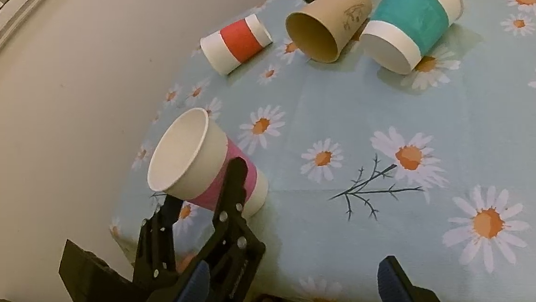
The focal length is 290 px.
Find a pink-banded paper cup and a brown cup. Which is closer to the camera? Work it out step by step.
Pink-banded paper cup: pixel (203, 145), depth ~ 19.5 cm
Brown cup: pixel (337, 14), depth ~ 25.4 cm
Depths: 19.5 < 25.4
Closer: pink-banded paper cup
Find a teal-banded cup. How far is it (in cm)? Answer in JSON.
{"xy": [422, 3], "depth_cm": 18.4}
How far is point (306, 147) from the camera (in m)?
0.26
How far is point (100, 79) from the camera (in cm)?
68.0
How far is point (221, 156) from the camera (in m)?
0.21
